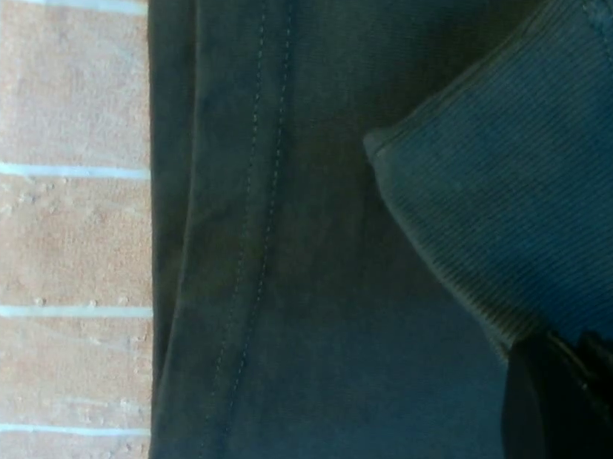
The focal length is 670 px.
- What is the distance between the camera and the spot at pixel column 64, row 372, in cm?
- 18.8 centimeters, roughly.
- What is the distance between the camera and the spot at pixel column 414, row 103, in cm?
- 15.6 centimeters, roughly.
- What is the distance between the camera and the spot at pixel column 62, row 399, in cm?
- 19.2 centimeters, roughly.
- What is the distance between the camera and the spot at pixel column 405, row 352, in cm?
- 18.4 centimeters, roughly.
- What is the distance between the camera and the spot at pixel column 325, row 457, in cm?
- 20.0 centimeters, roughly.
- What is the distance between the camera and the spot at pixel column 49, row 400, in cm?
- 19.1 centimeters, roughly.
